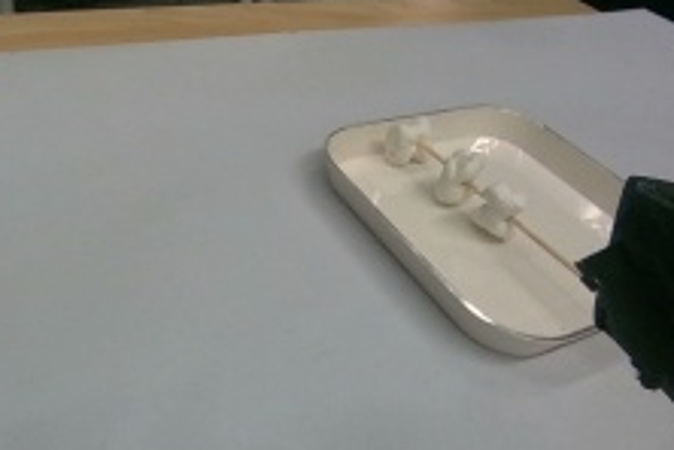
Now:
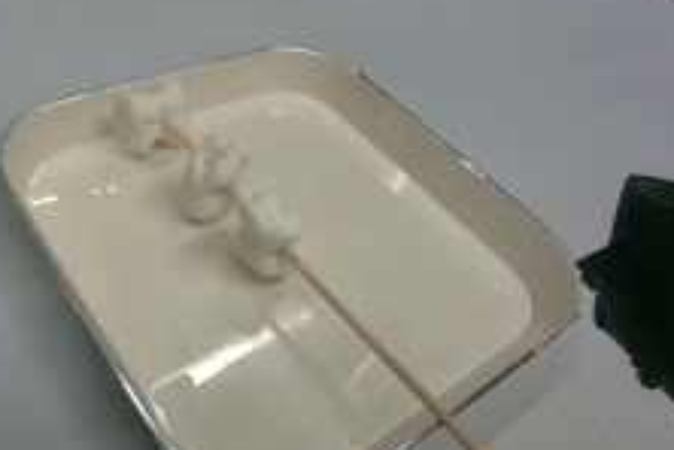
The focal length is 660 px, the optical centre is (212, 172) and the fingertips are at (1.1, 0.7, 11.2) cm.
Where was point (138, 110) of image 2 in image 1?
[406, 134]
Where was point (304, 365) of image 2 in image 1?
[525, 287]
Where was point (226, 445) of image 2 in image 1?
[492, 311]
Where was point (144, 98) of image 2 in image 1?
[408, 128]
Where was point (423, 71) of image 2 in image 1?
[587, 133]
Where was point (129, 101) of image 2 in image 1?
[400, 128]
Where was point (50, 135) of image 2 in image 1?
[349, 146]
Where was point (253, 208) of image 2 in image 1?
[493, 189]
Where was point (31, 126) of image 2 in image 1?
[341, 138]
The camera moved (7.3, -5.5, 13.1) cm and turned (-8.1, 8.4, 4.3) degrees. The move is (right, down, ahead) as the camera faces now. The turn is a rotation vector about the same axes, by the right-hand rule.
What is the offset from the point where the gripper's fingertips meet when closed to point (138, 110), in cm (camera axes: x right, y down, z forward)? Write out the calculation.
In image 1: (406, 134)
Lens distortion: small
Corrected for the turn = (406, 134) rotated by (8.1, -8.4, -4.3) degrees = (300, 31)
Parallax in x = 300 - 138 = 162 px
Pixels from centre = 300 - 212 = 88 px
Depth = (focal length * move right - pixels from centre * move ahead) / parallax = (660 * 7.3 - 88 * 13.1) / 162 = (4818 - 1152.8) / 162 = 3665.2 / 162 = 22.6 cm
Right of the camera = (x - centre x) * depth / focal length = (138 - 212) * 22.6 / 660 = -2.5 cm
Down from the camera = (y - centre y) * depth / focal length = (110 - 172) * 22.6 / 660 = -2.1 cm
Offset = (right, down, depth) - fingertips = (-2.5, -2.1, 22.6) - (1.1, 0.7, 11.2) = (-3.6, -2.8, 11.4) cm
If I closed now, would that point be between the fingertips? no
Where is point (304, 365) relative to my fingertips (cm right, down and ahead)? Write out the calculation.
In image 1: (525, 287)
Lens distortion: small
Corrected for the turn = (525, 287) rotated by (8.1, -8.4, -4.3) degrees = (414, 170)
Parallax in y = 170 - 365 = -195 px
Pixels from centre = 170 - 172 = -2 px
Depth = (focal length * move down - pixels from centre * move ahead) / parallax = (660 * (-5.5) - (-2) * 13.1) / (-195) = (-3630 - (-26.2)) / (-195) = -3603.8 / (-195) = 18.5 cm
Right of the camera = (x - centre x) * depth / focal length = (304 - 212) * 18.5 / 660 = 2.6 cm
Down from the camera = (y - centre y) * depth / focal length = (365 - 172) * 18.5 / 660 = 5.4 cm
Offset = (right, down, depth) - fingertips = (2.6, 5.4, 18.5) - (1.1, 0.7, 11.2) = (1.5, 4.7, 7.3) cm
If I closed now, would that point be between the fingertips? no
